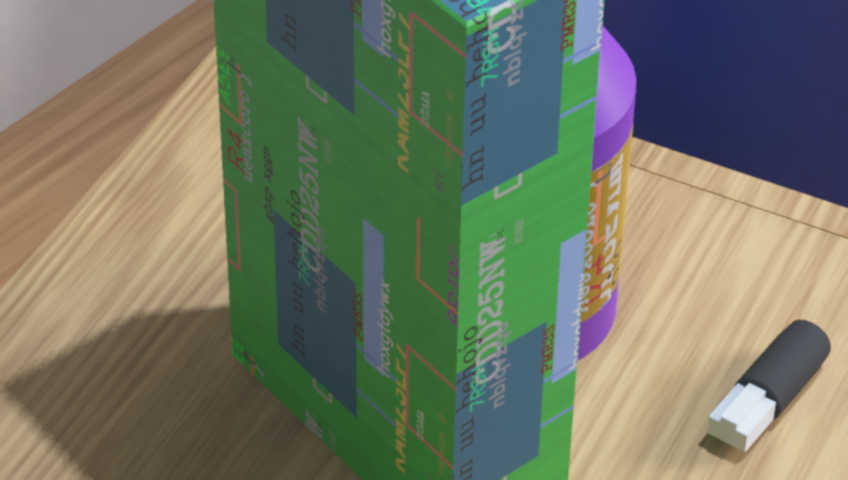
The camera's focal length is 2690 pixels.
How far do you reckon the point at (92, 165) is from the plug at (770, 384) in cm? 62.1cm.
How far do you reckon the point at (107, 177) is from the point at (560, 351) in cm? 18.6cm.
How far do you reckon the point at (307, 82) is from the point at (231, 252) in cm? 8.9cm.
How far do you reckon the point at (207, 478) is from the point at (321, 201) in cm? 9.4cm.
